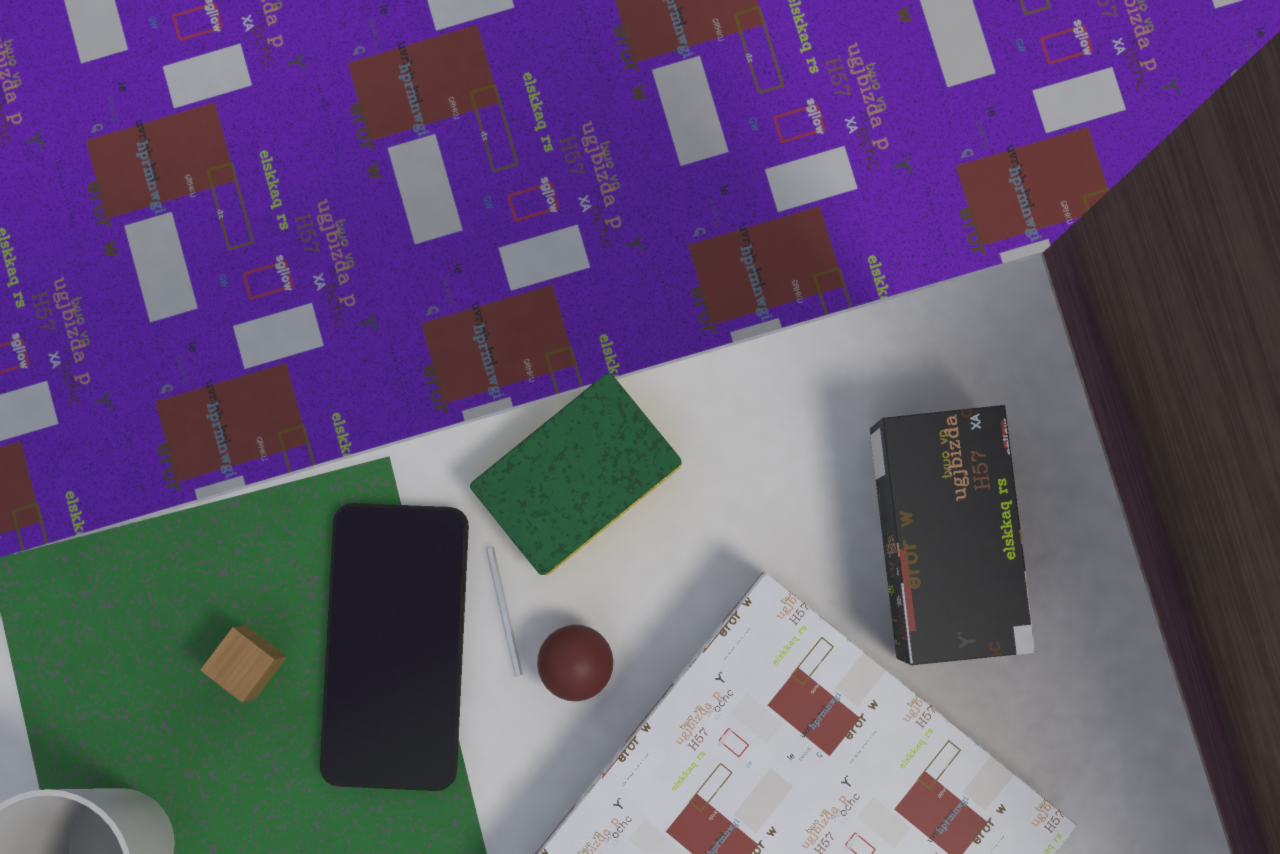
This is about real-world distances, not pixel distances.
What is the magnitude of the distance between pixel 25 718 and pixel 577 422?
0.36m

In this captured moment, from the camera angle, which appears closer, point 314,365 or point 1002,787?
point 1002,787

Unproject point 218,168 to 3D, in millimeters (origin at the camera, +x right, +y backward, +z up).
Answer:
(-432, -1755, 265)

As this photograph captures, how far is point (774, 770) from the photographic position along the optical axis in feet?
3.03

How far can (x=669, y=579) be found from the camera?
984mm

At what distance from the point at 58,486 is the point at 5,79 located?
426 mm

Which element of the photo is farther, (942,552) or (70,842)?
(70,842)

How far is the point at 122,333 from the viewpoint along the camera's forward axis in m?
1.74

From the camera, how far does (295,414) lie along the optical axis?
173.1 centimetres

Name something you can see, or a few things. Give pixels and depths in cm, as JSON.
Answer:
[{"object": "sponge", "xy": [576, 474], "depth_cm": 96.2}, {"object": "ball", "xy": [575, 662], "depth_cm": 94.0}]

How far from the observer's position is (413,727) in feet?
3.19

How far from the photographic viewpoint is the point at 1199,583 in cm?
94.9

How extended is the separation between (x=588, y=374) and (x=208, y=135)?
0.46 m

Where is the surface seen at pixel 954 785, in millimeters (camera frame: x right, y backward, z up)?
(168, -918, -192)

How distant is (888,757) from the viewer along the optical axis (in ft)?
3.02

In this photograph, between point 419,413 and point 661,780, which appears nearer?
point 661,780

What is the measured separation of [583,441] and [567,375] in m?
0.76

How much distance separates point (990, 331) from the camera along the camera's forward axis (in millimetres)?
989
